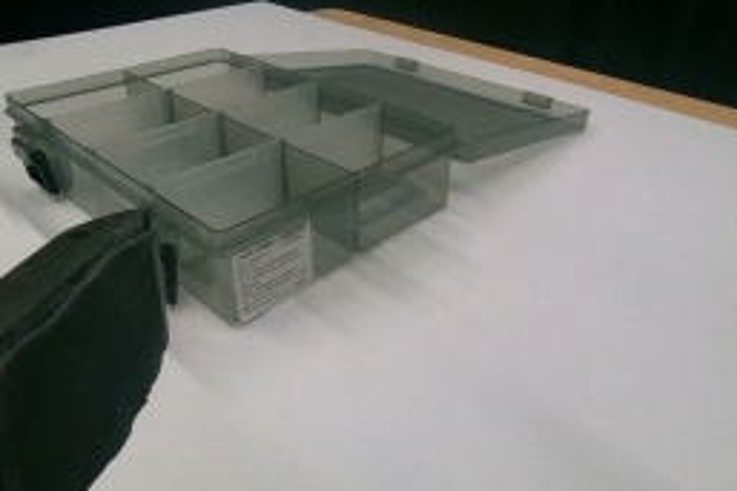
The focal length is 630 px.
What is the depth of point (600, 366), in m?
0.213
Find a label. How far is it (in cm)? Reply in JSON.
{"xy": [273, 268], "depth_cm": 22.6}
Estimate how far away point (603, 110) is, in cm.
43.1
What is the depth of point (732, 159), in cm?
36.7
